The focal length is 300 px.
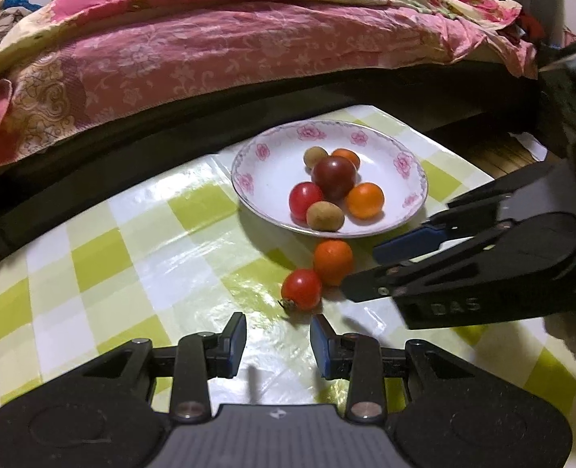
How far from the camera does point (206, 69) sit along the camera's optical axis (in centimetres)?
29.0

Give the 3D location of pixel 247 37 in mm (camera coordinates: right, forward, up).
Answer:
(-45, 298, 232)

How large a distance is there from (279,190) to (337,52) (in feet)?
0.817

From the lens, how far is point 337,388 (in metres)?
0.169

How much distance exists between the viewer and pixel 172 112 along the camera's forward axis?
29.9 cm

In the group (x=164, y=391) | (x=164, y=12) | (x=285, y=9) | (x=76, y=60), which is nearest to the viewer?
(x=164, y=391)

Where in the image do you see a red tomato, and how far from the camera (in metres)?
[305, 201], 0.248 metres

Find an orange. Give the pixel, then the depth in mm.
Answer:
(333,261), 208 mm

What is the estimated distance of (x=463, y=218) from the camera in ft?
0.533

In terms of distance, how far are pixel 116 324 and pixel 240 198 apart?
0.142m

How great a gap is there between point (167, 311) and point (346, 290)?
0.428 feet

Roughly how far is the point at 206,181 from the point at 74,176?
0.484ft

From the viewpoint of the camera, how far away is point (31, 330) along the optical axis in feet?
0.582

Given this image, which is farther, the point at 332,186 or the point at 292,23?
the point at 292,23

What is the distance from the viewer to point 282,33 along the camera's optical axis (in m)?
0.316

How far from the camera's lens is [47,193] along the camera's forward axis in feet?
0.792

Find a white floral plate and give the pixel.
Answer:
(275, 159)

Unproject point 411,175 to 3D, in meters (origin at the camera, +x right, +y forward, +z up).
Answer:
(0.123, 0.278, 0.060)

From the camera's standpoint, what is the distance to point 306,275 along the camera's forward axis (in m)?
0.203

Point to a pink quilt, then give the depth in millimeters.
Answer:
(215, 47), 284 millimeters

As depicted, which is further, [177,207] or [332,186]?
[177,207]

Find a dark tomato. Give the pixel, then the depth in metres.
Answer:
(334,174), 0.258 metres
